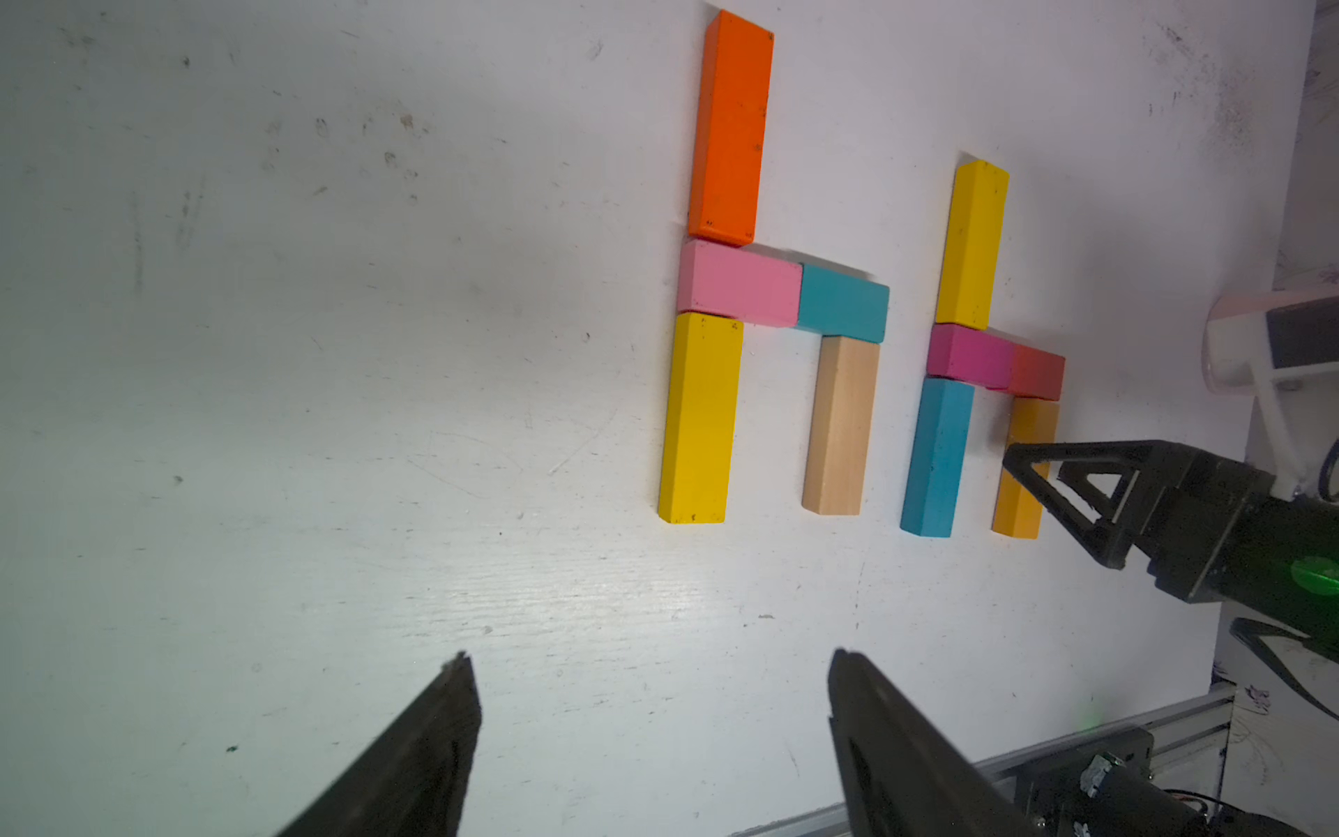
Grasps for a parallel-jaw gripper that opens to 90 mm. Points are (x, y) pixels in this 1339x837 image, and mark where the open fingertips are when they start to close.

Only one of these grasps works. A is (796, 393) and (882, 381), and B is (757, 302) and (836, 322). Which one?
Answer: A

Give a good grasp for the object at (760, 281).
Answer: [[640, 296], [756, 377]]

